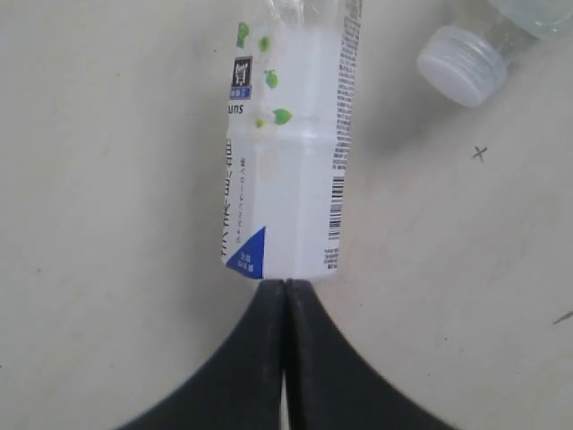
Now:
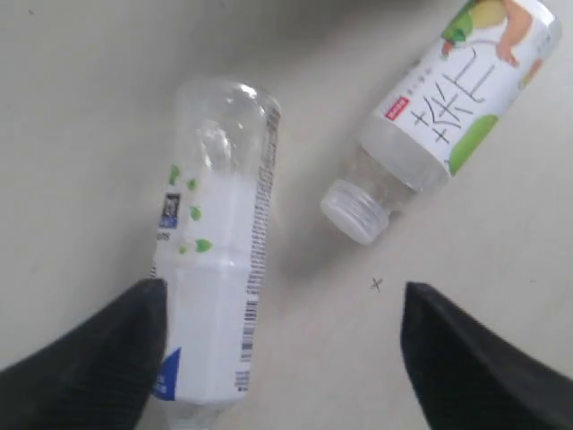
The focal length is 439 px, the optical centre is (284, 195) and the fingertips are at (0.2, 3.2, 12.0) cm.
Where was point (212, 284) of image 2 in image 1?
[294, 159]
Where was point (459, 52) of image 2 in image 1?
out of view
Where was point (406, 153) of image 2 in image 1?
out of view
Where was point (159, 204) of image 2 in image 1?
[228, 74]
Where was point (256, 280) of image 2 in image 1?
[342, 154]
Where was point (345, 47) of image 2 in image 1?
out of view
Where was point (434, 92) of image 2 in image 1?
out of view
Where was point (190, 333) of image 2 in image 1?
[274, 212]
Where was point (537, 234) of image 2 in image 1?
out of view
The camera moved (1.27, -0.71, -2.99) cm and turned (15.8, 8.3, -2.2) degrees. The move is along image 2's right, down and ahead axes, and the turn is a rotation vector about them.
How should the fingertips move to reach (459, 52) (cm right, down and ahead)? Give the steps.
Same point in image 1: out of view, so can't triangulate
Depth ≈ 25.8 cm
Right of the camera ≈ 10.1 cm
Down from the camera ≈ -8.3 cm
Offset = (right, down, depth) - fingertips = (10.1, -8.3, 25.8) - (0.2, 3.2, 12.0) = (9.9, -11.5, 13.8) cm
If I closed now, would that point be between the fingertips? no
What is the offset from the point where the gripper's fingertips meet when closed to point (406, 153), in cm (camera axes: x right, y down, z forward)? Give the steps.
Same point in image 1: out of view, so can't triangulate
Depth ≈ 25.4 cm
Right of the camera = (x - centre x) × depth / focal length = (406 - 284) × 25.4 / 439 = 7.1 cm
Down from the camera = (y - centre y) × depth / focal length = (153 - 195) × 25.4 / 439 = -2.4 cm
Offset = (right, down, depth) - fingertips = (7.1, -2.4, 25.4) - (0.2, 3.2, 12.0) = (6.9, -5.6, 13.4) cm
If I closed now, would that point be between the fingertips? no
